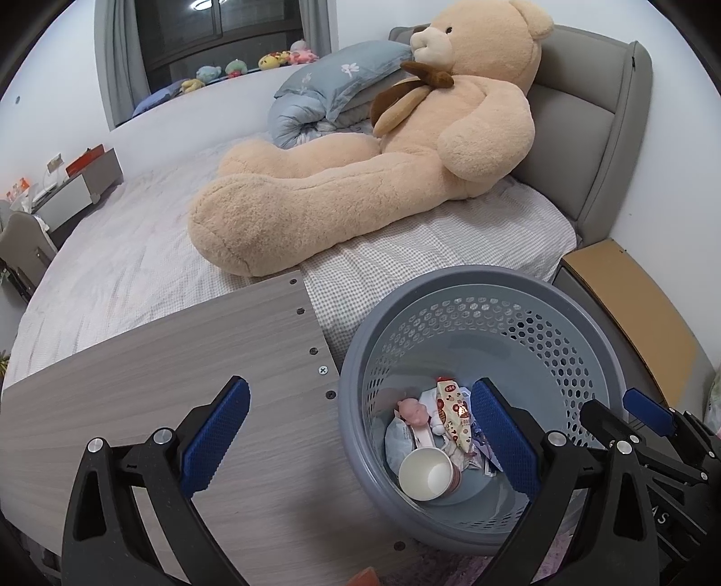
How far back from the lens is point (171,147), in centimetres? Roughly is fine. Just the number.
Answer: 117
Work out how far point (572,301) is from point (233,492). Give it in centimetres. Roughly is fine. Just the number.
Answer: 36
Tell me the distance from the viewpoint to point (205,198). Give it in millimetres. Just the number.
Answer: 323
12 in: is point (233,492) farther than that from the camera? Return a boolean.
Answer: false
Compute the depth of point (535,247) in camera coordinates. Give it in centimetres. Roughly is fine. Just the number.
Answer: 53
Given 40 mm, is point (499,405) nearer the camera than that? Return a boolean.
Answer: false
